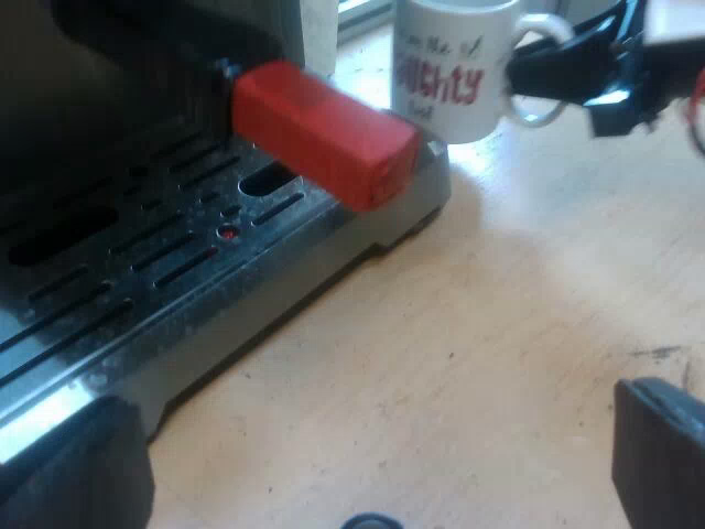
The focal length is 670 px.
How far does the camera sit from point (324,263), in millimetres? 351 mm
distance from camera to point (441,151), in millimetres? 408 mm
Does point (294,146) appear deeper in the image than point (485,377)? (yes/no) No
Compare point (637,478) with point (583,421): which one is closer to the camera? Point (637,478)
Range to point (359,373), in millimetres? 342 mm
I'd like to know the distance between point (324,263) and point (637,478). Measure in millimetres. 252 mm
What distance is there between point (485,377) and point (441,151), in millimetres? 143 mm
